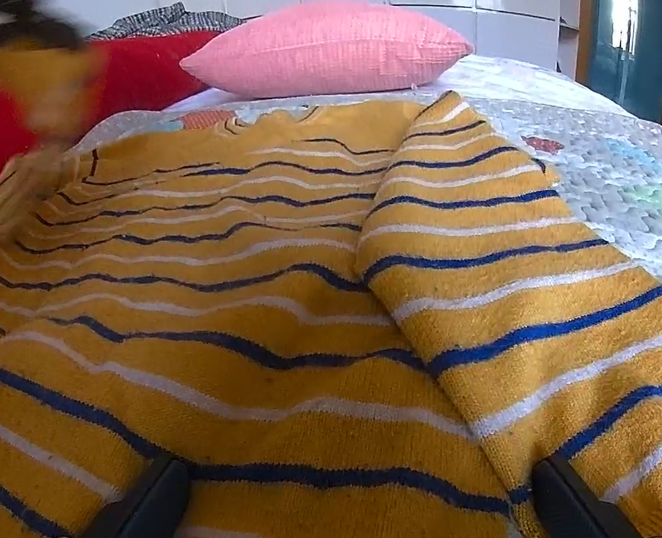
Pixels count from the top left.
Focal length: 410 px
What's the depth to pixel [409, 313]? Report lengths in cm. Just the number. 12.6
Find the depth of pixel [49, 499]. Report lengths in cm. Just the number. 7.5
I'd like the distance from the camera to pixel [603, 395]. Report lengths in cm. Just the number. 9.4
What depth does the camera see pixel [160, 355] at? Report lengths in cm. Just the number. 12.1
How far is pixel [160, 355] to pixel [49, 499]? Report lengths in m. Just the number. 0.058
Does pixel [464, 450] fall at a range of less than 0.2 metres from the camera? Yes.
